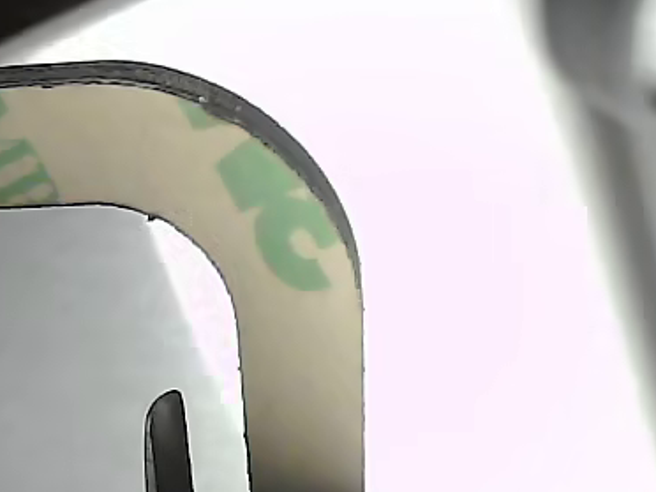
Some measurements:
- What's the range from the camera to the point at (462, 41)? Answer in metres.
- 0.220 metres
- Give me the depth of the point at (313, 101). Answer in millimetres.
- 219 millimetres
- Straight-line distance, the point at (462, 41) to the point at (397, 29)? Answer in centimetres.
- 1.2 centimetres
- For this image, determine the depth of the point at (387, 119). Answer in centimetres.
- 22.3 centimetres
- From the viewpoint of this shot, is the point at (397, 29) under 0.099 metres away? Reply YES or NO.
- NO
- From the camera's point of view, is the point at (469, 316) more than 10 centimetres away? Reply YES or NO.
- YES
